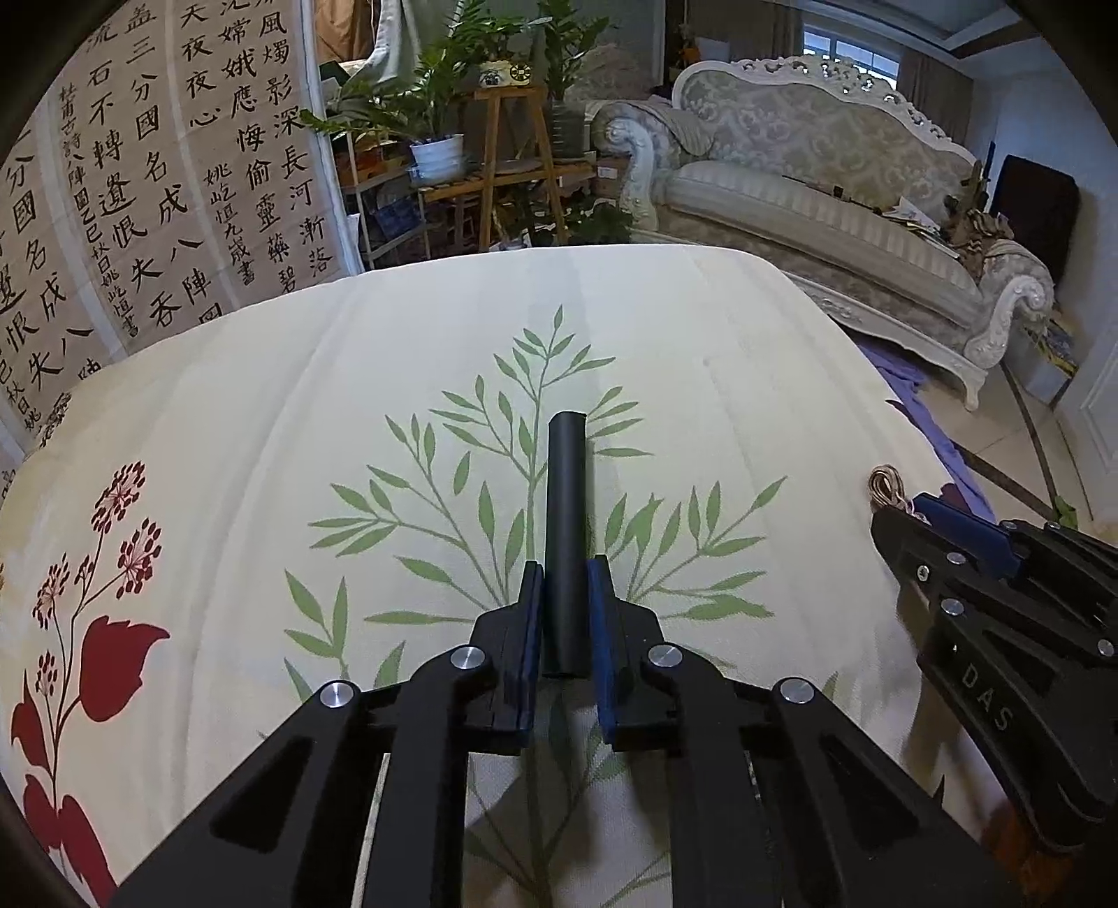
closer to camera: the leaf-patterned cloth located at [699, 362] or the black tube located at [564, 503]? the black tube
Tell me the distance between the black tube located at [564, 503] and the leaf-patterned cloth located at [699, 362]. 10.6cm
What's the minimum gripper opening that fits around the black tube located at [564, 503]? 1.3cm
